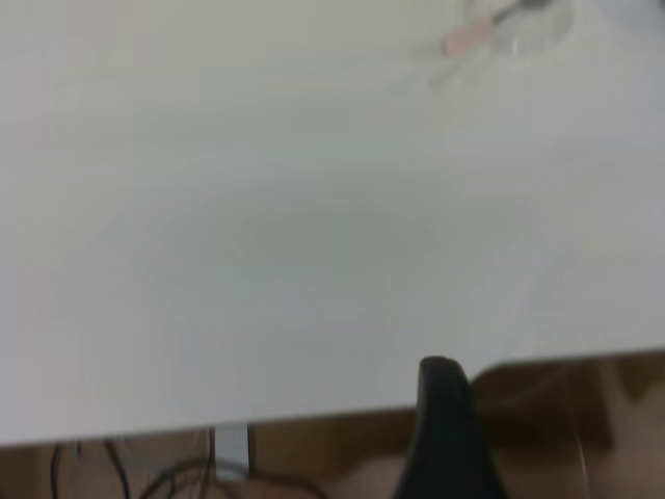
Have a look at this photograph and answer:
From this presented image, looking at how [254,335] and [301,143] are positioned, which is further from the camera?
[301,143]

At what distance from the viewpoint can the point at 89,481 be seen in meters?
1.156

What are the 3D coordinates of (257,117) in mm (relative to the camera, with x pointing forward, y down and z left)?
(515, -112, 67)

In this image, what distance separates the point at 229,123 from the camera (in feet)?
1.685

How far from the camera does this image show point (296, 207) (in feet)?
1.605

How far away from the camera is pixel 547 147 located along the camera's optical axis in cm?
50.1

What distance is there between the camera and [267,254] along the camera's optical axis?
1.566 ft

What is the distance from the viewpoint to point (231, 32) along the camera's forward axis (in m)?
0.541

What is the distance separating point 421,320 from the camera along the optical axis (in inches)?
18.04

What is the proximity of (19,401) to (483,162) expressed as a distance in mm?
379

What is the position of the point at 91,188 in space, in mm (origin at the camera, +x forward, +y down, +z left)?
(497, -53, 192)

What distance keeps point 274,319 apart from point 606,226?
25.6cm

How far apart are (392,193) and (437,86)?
0.102 meters

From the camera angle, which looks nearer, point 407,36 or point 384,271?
point 384,271

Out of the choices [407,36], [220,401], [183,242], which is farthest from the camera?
[407,36]

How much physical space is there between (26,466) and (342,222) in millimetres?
974

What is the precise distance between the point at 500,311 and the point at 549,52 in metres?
0.225

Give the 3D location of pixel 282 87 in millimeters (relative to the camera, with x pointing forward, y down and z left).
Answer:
(523, -139, 47)

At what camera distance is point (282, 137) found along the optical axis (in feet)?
1.669

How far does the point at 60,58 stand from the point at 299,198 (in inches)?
9.37

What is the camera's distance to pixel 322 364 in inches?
17.69

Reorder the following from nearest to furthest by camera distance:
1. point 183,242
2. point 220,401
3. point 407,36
point 220,401 → point 183,242 → point 407,36

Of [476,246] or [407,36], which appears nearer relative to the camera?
[476,246]
